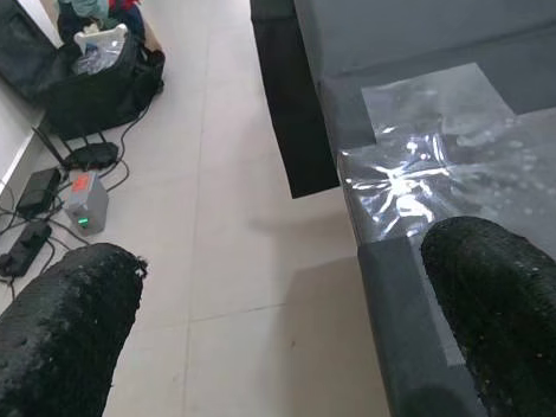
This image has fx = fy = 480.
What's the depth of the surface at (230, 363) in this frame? The camera is 38.9 inches from the surface at (230, 363).
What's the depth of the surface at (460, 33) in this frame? The camera is 10.9 inches from the surface at (460, 33).
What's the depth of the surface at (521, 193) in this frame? The camera is 7.0 inches from the surface at (521, 193).
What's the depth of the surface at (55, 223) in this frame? The camera is 58.5 inches from the surface at (55, 223).
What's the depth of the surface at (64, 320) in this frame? The camera is 2.6 inches from the surface at (64, 320).
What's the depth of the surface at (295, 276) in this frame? The camera is 44.1 inches from the surface at (295, 276).
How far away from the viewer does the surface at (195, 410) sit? I'd say 36.7 inches.
